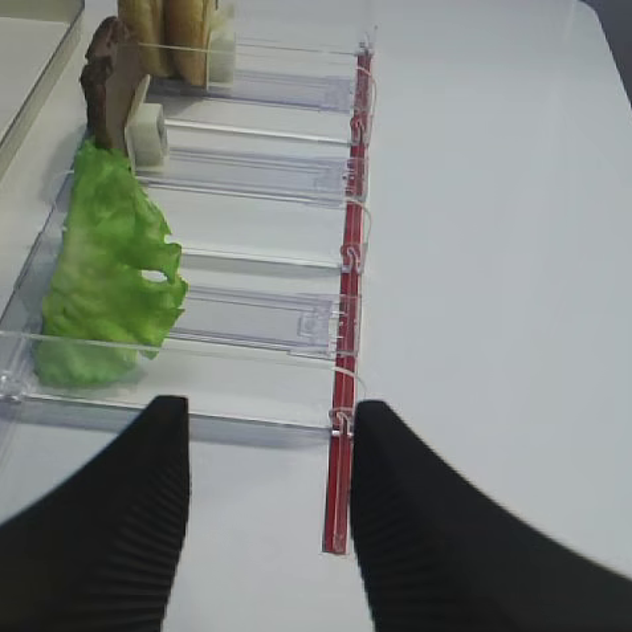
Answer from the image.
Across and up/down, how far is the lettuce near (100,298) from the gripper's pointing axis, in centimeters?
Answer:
left: 8.2 / down: 4.4
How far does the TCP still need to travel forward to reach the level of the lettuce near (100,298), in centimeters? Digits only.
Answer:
17.8
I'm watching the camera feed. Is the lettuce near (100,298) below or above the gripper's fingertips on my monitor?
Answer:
above
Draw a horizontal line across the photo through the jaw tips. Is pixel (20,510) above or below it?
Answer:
below
